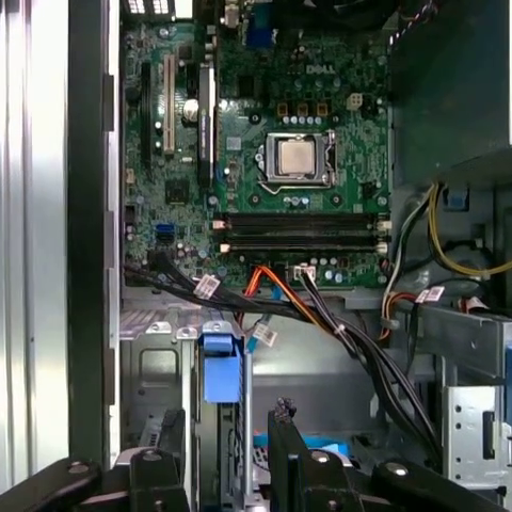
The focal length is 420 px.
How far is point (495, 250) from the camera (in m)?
0.400
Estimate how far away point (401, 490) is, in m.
0.097
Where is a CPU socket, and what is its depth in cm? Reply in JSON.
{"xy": [299, 159], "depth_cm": 38.2}
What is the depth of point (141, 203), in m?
0.381
